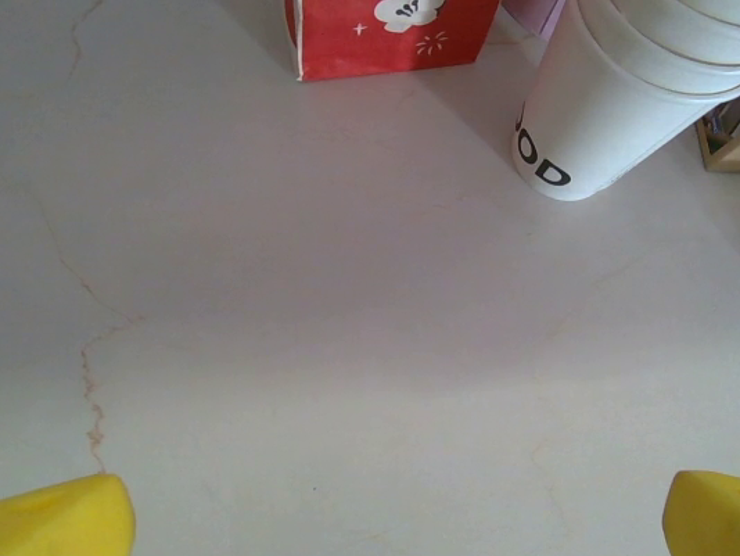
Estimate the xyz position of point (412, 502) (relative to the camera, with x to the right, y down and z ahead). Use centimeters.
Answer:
(2.0, 10.4, 24.7)

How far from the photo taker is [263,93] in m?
0.314

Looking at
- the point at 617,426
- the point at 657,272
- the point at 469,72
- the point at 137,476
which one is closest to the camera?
the point at 137,476

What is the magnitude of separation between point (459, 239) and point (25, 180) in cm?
22.6

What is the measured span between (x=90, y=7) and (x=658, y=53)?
30.3cm

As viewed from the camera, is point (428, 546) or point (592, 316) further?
point (592, 316)

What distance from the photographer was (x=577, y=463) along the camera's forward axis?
0.260 metres

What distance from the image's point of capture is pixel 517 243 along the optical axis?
0.297 metres

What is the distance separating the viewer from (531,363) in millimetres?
275

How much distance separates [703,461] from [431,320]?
6.13 inches

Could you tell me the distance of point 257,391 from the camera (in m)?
0.258

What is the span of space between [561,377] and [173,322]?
0.641 feet

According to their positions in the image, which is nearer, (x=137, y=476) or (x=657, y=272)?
(x=137, y=476)

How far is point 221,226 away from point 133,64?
0.112 metres

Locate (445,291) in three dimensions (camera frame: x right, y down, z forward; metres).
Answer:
(0.040, 0.007, 0.284)

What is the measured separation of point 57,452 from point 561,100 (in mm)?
274

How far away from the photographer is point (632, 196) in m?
0.315

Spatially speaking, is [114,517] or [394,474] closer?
[114,517]

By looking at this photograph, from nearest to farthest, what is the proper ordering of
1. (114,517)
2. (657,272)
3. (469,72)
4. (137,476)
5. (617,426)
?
(114,517), (137,476), (617,426), (657,272), (469,72)

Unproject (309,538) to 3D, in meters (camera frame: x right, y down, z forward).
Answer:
(-0.027, 0.116, 0.239)

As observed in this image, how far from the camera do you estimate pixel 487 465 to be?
0.256 m

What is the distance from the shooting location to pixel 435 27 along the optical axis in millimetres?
294

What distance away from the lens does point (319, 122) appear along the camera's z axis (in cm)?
31.1
